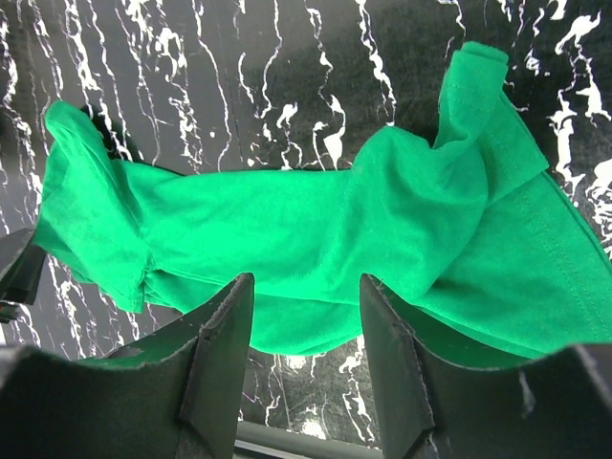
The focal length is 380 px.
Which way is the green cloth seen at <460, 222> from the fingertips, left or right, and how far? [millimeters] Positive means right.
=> +90
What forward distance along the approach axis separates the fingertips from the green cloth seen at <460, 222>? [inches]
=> 2.5
